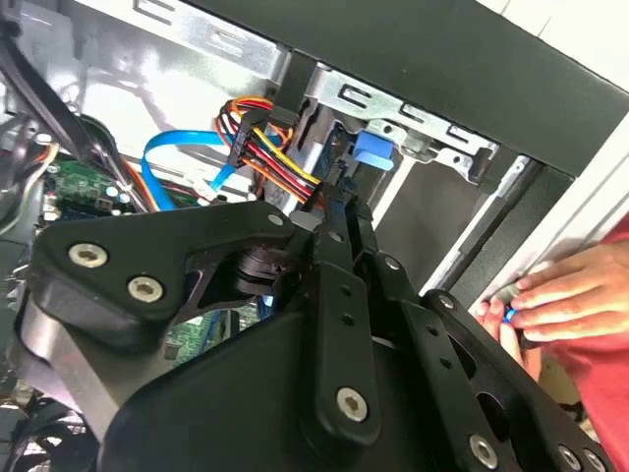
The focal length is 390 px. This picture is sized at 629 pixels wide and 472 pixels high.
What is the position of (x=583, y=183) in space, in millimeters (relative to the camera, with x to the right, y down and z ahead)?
(275, -52, 392)

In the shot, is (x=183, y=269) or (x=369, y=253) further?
(x=369, y=253)

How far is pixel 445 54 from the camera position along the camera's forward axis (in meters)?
0.13

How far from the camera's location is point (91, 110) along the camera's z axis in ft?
0.95

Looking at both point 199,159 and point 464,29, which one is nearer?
point 464,29

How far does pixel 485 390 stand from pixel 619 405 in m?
0.65

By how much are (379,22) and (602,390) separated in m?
0.69

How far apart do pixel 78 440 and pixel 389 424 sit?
39.4 centimetres

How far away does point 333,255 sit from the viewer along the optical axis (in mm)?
108

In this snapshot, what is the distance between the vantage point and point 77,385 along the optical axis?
0.220 feet

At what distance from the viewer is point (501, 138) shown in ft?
0.50

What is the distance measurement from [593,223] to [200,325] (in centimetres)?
43.9

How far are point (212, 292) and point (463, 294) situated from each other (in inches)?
5.34

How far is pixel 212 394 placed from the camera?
63 mm

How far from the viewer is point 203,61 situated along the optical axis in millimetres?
281

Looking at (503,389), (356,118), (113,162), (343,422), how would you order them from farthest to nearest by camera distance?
(113,162) > (356,118) > (503,389) > (343,422)

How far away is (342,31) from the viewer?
0.12m

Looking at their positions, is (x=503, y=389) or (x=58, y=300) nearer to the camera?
(x=58, y=300)

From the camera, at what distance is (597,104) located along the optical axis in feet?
0.49

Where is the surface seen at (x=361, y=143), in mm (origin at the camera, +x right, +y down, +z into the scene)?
(20, -38, 162)

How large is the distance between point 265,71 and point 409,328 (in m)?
0.10

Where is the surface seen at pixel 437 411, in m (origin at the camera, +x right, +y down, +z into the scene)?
(0.023, 0.032, 0.070)

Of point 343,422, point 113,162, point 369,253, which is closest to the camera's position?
point 343,422
